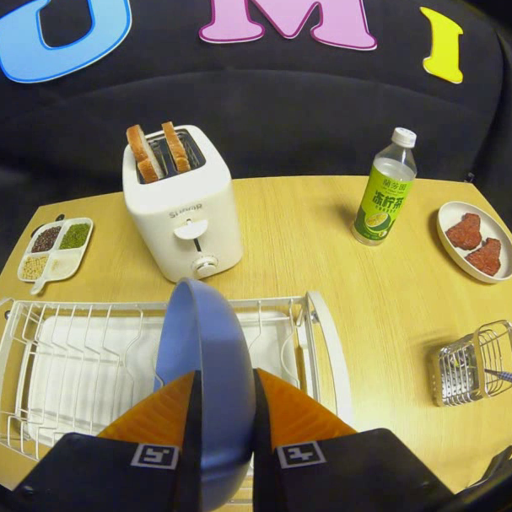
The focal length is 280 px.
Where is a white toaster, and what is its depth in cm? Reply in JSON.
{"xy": [181, 207], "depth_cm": 27.8}
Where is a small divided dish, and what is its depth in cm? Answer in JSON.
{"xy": [61, 261], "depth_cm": 42.3}
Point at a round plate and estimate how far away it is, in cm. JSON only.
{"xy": [451, 211], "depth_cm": 42.1}
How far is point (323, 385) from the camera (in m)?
0.292
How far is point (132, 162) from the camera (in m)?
0.322
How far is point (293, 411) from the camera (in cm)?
9.6
